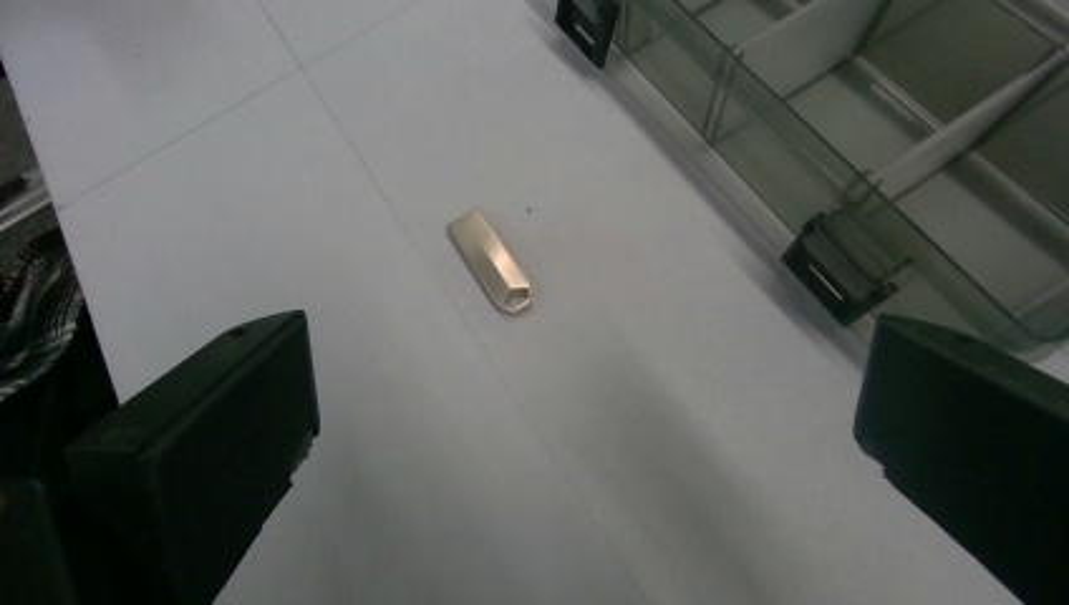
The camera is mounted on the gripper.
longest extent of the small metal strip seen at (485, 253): 37 mm
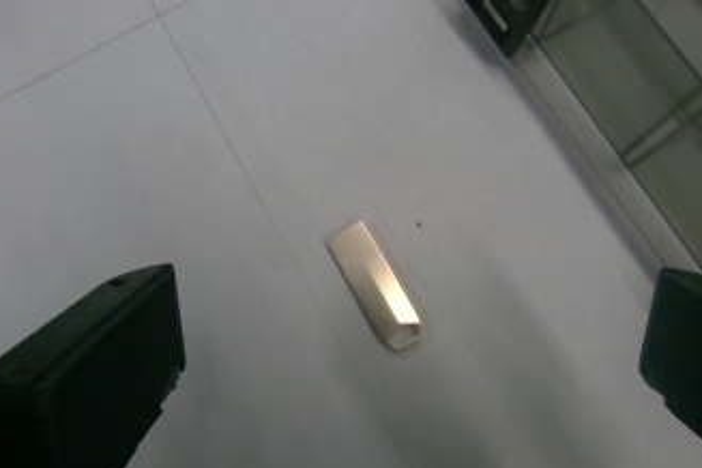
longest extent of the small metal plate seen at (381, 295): 39 mm
